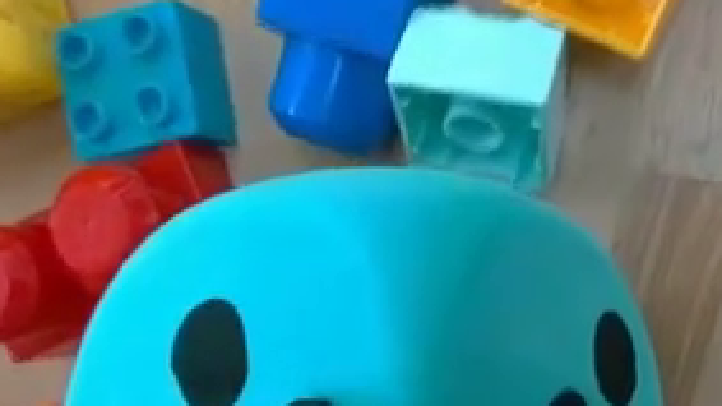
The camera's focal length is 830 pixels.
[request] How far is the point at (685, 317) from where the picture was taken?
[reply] 17.7 centimetres
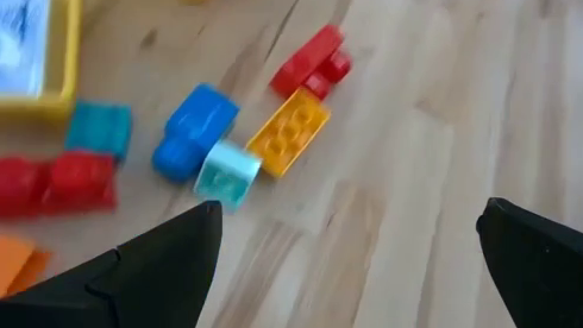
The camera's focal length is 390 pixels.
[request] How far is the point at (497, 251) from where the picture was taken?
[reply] 9.3 centimetres
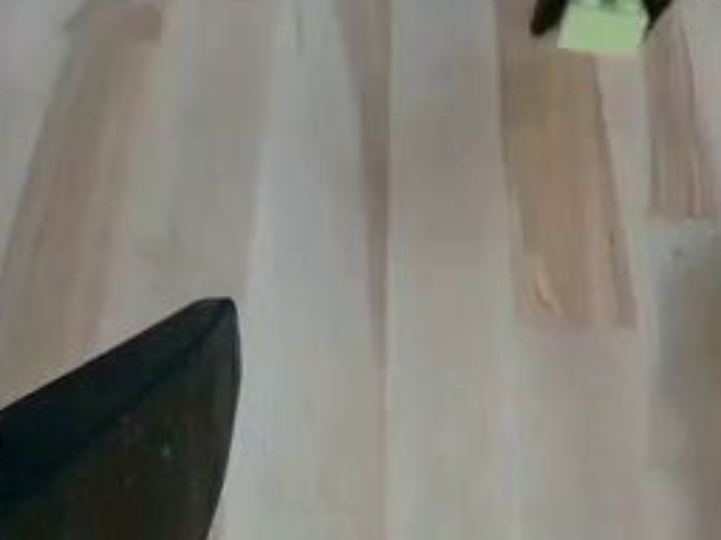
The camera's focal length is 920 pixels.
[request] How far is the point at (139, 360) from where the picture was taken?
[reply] 9.1 centimetres
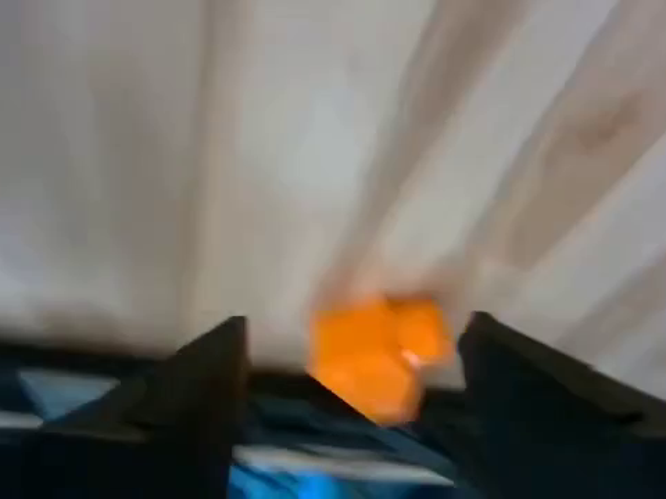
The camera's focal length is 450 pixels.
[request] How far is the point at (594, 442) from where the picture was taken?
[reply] 6.2 centimetres
